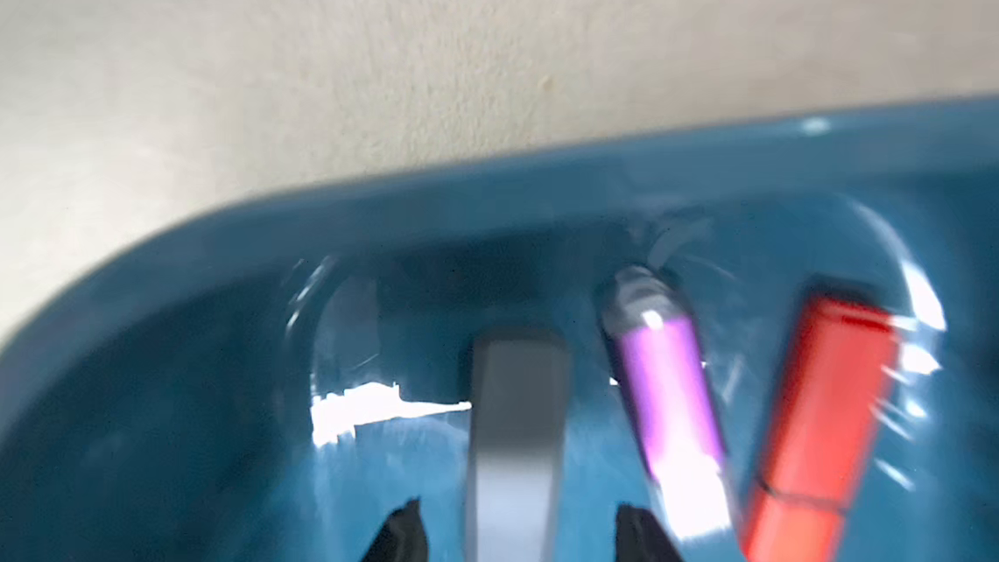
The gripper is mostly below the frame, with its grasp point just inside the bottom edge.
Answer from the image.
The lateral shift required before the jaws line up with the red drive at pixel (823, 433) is 0.055 m to the right.
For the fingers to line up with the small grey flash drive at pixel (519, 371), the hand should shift 0.003 m to the left.
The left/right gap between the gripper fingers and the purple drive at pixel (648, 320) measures 0.021 m to the right.
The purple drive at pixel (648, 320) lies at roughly 0.108 m from the camera.
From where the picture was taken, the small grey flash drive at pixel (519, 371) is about 0.107 m away.
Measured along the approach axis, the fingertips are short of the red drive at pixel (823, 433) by 0.020 m.
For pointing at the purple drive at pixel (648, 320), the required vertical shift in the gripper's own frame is up.
